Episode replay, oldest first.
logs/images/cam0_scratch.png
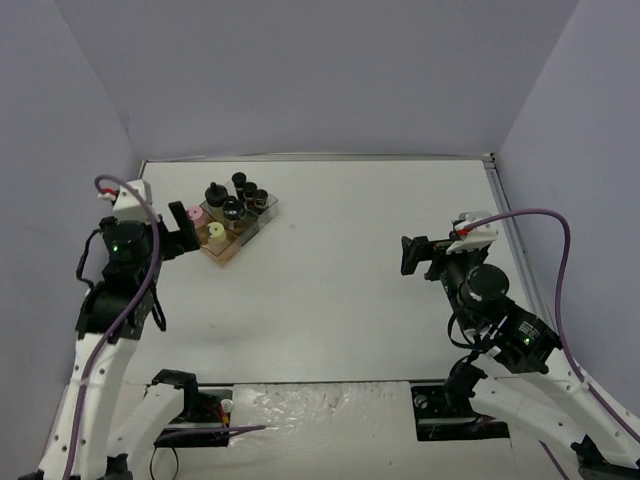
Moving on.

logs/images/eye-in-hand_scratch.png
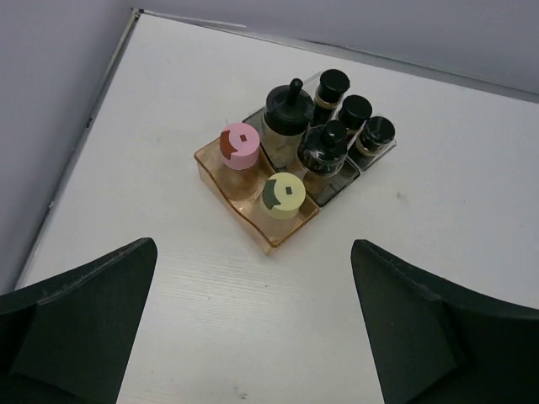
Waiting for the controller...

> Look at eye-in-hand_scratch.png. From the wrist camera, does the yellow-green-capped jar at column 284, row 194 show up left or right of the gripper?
Right
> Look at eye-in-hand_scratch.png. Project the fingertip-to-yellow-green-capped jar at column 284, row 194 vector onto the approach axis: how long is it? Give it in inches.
6.1 inches
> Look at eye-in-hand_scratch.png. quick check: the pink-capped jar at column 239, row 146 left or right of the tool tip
Left
